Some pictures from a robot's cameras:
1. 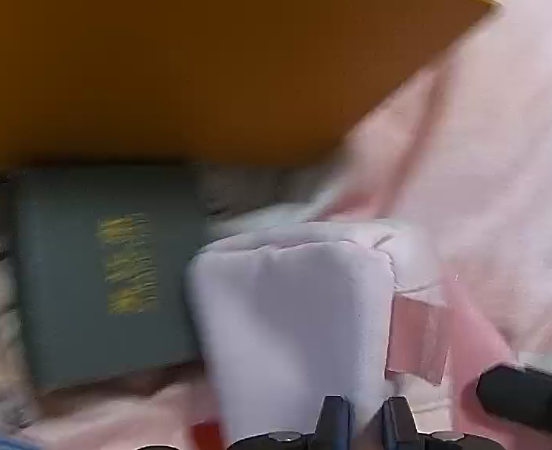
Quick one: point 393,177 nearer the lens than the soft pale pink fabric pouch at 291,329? No.
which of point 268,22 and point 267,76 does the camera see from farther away Point 267,76.
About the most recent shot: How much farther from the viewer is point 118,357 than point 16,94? 27 millimetres.
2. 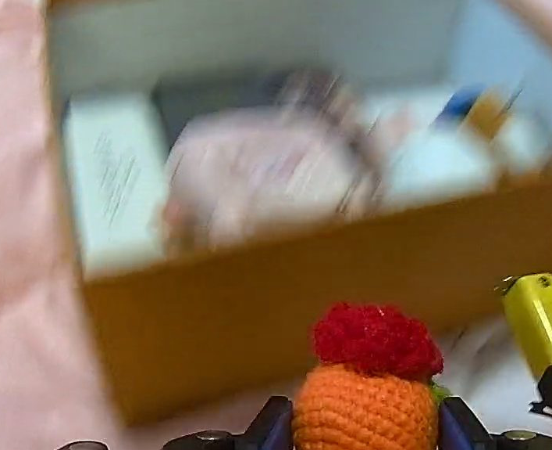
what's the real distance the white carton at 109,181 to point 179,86 92 millimetres.
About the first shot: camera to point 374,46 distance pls 170 millimetres.
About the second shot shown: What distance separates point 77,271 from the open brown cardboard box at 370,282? 107 millimetres.
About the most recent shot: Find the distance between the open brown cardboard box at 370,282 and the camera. 214 millimetres.
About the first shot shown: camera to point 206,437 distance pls 180 millimetres.
